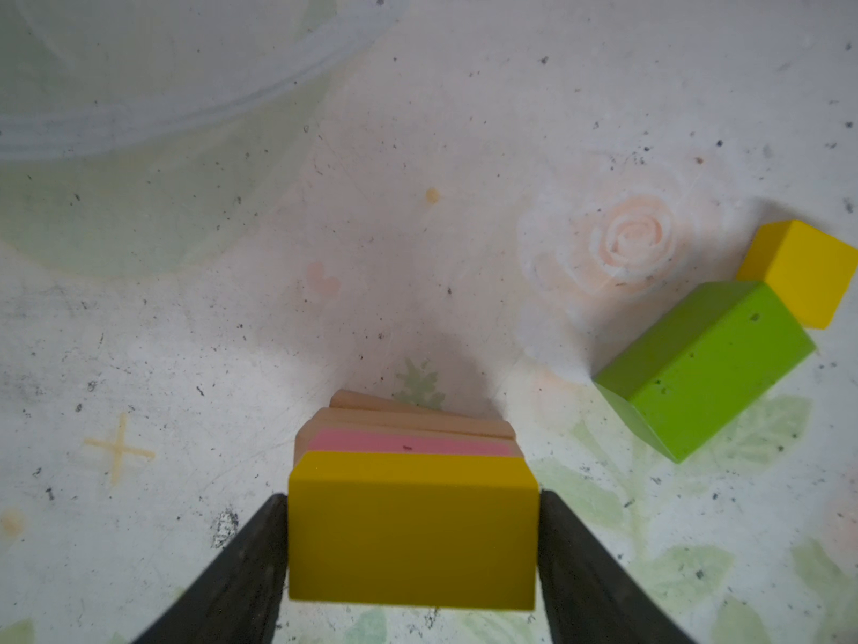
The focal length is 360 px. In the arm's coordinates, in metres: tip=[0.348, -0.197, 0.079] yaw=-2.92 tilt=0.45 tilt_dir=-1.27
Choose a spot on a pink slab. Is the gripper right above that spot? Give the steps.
Pink slab: pixel (409, 444)
Spot straight below the gripper: (411, 519)
Gap right in the image ≈ -0.001 m
Gap up in the image ≈ 0.015 m
Image right, in the arm's axes = (cos(yaw), sin(yaw)) = (cos(-2.92), sin(-2.92)) = (-0.976, -0.220)
Image up, in the arm's axes = (-sin(yaw), cos(yaw)) = (0.220, -0.976)
Move = gap right · image right + gap up · image up = -0.001 · (-0.976, -0.220) + 0.015 · (0.220, -0.976) = (0.004, -0.014) m
New position = tip + move = (0.348, -0.197) + (0.004, -0.014) = (0.352, -0.211) m
Length of the move = √(0.004² + (-0.014)²) = 0.015 m
Lined up (within 0.02 m)? 0.015 < 0.02, so yes
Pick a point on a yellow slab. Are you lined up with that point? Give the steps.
Yellow slab: pixel (412, 524)
Spot straight below the gripper: (411, 519)
Gap right in the image ≈ 0.001 m
Gap up in the image ≈ 0.004 m
Image right, in the arm's axes = (cos(yaw), sin(yaw)) = (cos(-2.92), sin(-2.92)) = (-0.976, -0.220)
Image up, in the arm's axes = (-sin(yaw), cos(yaw)) = (0.220, -0.976)
Move = gap right · image right + gap up · image up = 0.001 · (-0.976, -0.220) + 0.004 · (0.220, -0.976) = (0.000, -0.004) m
New position = tip + move = (0.348, -0.197) + (0.000, -0.004) = (0.348, -0.201) m
Length of the move = √(0.000² + (-0.004)²) = 0.004 m
Lined up (within 0.02 m)? 0.004 < 0.02, so yes
